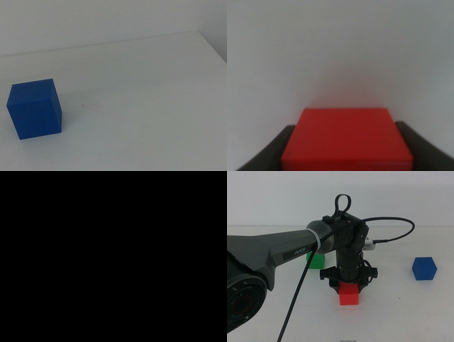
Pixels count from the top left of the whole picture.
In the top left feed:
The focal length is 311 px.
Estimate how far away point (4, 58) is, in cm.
61.1
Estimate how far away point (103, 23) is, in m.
0.601
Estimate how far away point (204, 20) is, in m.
0.618
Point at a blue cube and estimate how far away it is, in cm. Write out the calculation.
Position in the image: (34, 109)
Edge pixels: (29, 81), (38, 137)
Span in pixels = √((38 - 29)² + (137 - 81)²) = 57 px
Actual span ≈ 7.1 cm
Depth = focal length · actual span / span in pixels = 311 · 7.1 / 57 = 38.7 cm
